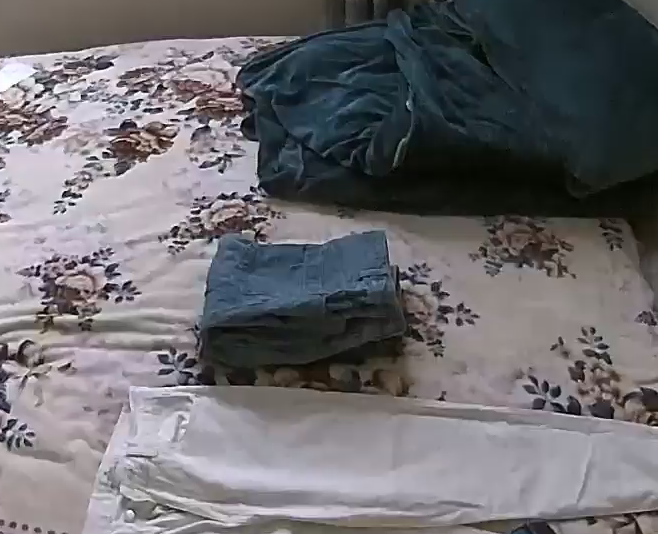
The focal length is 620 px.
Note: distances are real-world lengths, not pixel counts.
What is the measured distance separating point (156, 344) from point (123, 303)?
114 millimetres

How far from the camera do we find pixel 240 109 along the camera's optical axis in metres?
1.494

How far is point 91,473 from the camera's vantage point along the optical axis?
789 mm

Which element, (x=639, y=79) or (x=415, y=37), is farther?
(x=415, y=37)

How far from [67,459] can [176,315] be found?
314mm

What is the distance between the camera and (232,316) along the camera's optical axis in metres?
0.874

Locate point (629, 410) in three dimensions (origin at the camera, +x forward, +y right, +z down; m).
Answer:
(0.914, 0.507, 0.220)

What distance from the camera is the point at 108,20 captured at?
199.3 cm

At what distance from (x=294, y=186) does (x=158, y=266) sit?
325 mm

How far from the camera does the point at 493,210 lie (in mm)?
1240

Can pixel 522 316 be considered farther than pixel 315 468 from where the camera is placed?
Yes

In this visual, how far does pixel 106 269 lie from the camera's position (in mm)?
1087

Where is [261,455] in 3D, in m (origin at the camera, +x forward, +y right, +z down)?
(0.824, -0.092, 0.263)

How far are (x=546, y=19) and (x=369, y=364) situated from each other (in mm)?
919

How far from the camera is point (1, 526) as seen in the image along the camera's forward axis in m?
0.697

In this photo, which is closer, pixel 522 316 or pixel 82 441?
pixel 82 441

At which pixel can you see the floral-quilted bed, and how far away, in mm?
(3, 307), 1004 mm

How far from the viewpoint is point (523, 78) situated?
1.286 meters
